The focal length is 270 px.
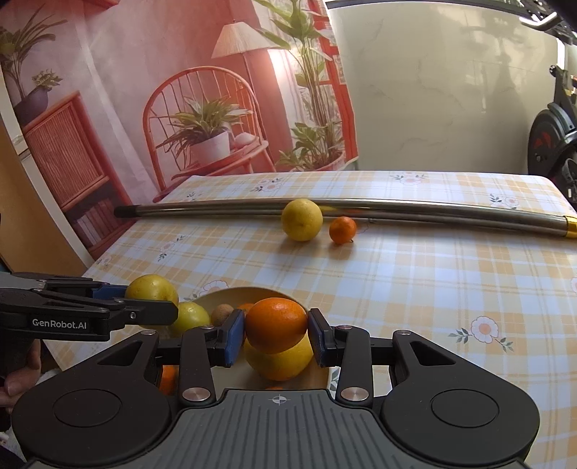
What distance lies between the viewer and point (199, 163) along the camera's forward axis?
2.741 ft

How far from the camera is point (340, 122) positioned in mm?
1096

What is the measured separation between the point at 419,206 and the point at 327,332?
0.942 feet

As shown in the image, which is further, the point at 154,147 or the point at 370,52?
the point at 370,52

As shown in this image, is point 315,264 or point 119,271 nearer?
point 315,264

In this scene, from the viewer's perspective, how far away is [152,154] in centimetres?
73.2

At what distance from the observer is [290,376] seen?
202 millimetres

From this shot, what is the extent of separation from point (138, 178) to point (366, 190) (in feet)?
2.182

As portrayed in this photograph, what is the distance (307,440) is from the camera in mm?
44

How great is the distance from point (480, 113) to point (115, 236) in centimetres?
166.6

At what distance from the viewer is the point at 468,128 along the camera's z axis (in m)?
0.996

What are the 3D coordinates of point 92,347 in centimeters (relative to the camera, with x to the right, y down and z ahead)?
(-26.7, 13.7, 30.8)

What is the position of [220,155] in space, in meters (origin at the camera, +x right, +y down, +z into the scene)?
(-0.189, -0.328, 0.859)

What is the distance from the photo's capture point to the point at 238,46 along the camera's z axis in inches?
28.24

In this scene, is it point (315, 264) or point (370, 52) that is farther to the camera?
point (370, 52)

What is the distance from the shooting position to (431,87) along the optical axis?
0.963 meters

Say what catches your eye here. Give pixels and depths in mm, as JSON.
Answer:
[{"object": "small orange", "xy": [276, 324], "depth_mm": 128}]

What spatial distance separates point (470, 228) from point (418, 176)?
0.172m
